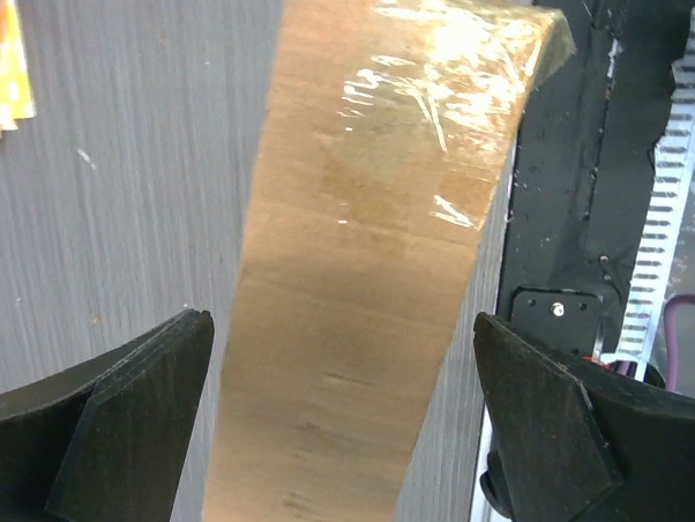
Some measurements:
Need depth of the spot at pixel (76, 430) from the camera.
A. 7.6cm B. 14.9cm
A

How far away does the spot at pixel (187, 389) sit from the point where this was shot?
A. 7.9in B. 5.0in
B

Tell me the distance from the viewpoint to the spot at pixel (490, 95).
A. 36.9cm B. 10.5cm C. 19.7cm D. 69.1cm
B

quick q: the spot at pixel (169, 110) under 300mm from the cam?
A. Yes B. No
B

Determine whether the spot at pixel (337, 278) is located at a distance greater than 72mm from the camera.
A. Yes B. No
A

